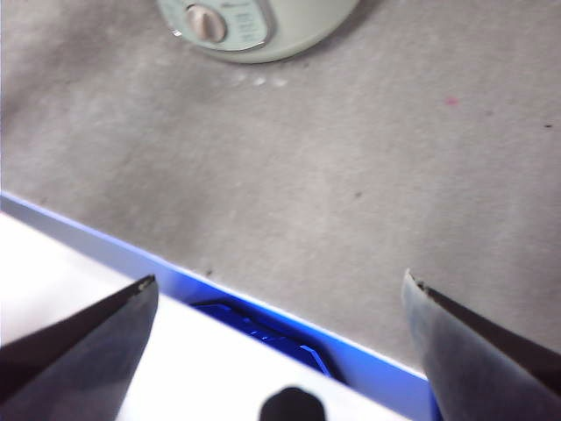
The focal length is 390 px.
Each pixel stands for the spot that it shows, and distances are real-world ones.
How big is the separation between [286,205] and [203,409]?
0.648 feet

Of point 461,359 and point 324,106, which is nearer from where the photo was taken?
point 461,359

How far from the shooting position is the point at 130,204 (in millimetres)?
423

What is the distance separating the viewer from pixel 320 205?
38.6 centimetres

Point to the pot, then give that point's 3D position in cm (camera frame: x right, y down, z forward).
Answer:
(264,26), at (-2.2, -17.0, 36.9)

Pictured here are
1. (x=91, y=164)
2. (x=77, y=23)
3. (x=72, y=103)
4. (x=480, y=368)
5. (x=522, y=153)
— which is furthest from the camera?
(x=77, y=23)

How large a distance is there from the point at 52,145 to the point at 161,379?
300 mm

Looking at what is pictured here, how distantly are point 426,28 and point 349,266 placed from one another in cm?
27.3

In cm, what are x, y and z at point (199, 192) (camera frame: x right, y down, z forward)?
(-9.2, -1.7, 41.4)

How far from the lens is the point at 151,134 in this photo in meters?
0.448

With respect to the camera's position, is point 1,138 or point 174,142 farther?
point 1,138

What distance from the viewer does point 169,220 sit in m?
0.409

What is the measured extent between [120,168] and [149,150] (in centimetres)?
3.8

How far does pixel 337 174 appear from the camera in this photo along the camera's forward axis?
0.394 metres

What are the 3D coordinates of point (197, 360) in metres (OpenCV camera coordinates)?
(-0.082, 0.138, 0.363)

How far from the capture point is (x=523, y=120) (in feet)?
1.235

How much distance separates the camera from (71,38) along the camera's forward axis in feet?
1.701

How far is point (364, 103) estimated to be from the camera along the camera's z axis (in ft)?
1.357
